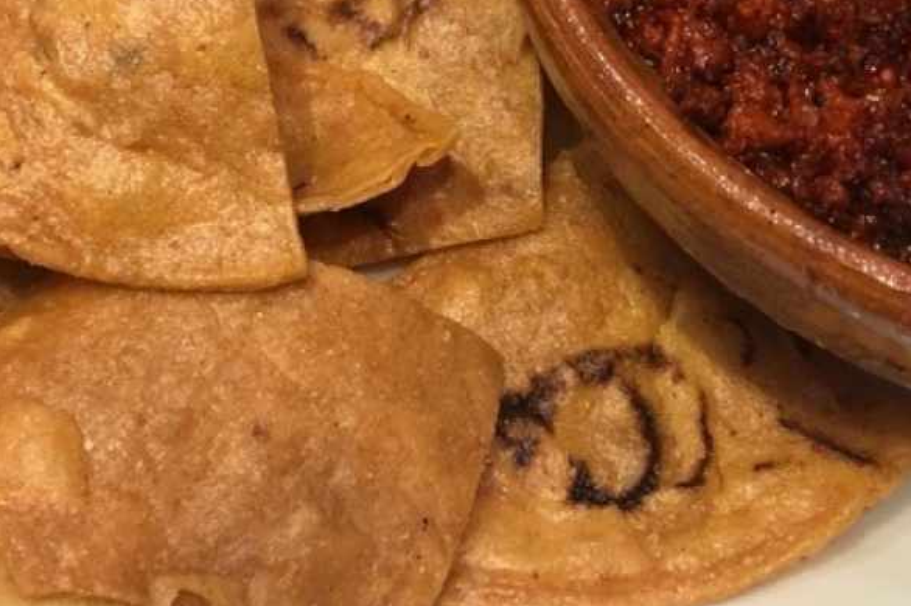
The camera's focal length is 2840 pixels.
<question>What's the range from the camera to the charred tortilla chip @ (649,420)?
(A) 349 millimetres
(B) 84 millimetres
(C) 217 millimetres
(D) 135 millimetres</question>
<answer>A</answer>
